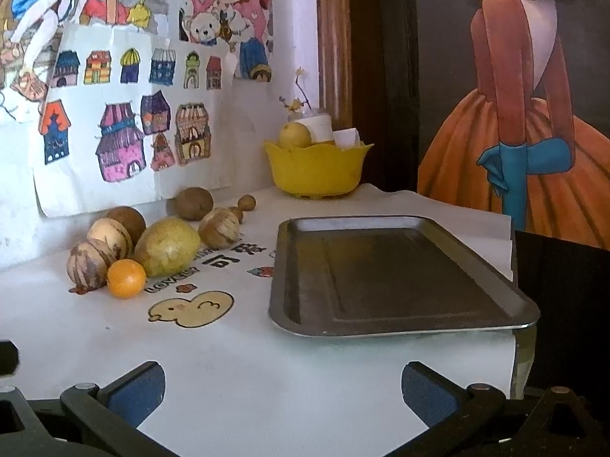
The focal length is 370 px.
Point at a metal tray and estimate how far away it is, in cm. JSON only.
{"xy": [361, 274], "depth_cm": 33.9}
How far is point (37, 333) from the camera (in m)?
0.243
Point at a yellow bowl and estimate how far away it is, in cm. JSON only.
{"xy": [323, 170], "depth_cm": 61.4}
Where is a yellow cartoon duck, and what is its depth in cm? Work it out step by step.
Location: (211, 305)
Opposite edges: (149, 319), (233, 303)
Apparent size = sqrt((233 - 149)^2 + (319 - 303)^2) = 86 px
Real size: about 6.8 cm
Distance from the camera = focal length * real size / apparent size = 370 * 6.8 / 86 = 29.3 cm
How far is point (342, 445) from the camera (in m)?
0.158
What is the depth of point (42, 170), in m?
0.369
